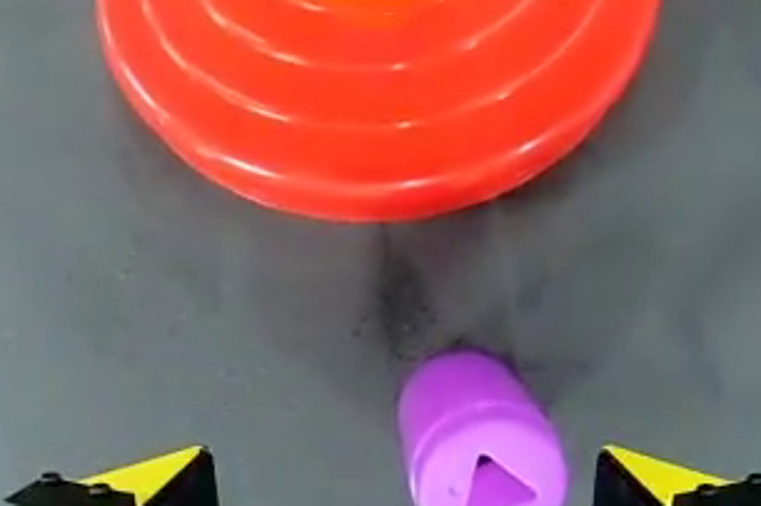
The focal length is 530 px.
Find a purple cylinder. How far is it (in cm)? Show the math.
Pixel: (480, 452)
Endpoints: (408, 470), (555, 433)
Size in pixels = sqrt((555 - 408)**2 + (470 - 433)**2) = 152 px
Actual size ~ 2.7 cm
Distance from the camera = focal length * actual size / size in pixels = 530 * 2.7 / 152 = 9.4 cm
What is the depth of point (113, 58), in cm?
11.5
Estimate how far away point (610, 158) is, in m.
0.14
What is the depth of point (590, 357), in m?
0.14
